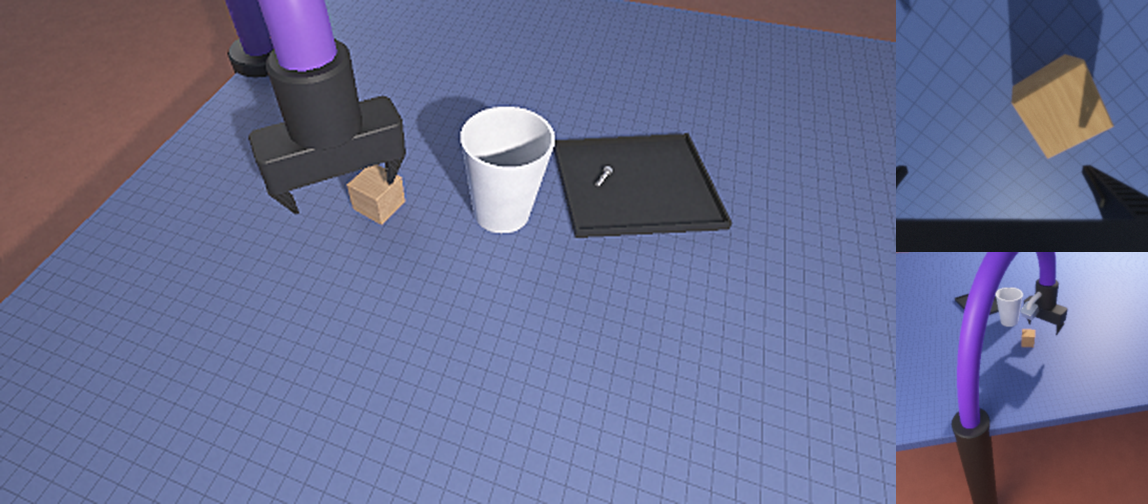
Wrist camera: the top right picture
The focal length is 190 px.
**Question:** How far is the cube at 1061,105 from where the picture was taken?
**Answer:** 10.3 cm

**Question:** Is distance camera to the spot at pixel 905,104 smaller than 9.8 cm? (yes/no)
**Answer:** No

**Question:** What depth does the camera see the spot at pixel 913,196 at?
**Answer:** 17.9 cm

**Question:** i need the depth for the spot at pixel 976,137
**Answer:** 15.5 cm

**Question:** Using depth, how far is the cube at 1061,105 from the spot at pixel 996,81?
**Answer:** 5.6 cm

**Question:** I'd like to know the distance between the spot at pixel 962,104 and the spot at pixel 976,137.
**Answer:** 2.9 cm

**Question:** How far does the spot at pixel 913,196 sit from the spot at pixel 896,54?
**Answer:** 12.9 cm

